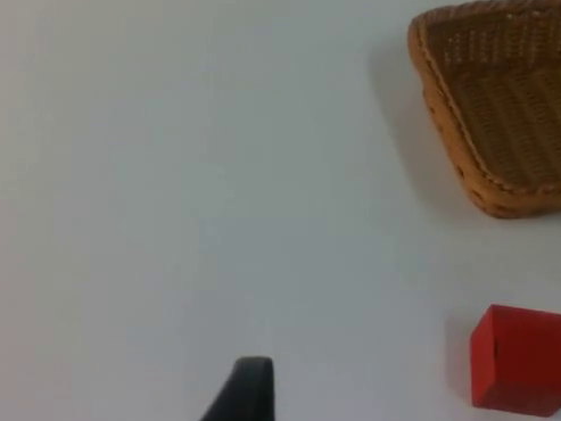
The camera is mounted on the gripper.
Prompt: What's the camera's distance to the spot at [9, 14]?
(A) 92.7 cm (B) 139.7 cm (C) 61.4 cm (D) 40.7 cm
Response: C

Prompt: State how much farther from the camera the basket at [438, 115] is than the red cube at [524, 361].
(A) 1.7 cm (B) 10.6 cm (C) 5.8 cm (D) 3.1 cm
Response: B

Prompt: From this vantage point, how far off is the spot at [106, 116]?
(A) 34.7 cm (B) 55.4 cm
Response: B

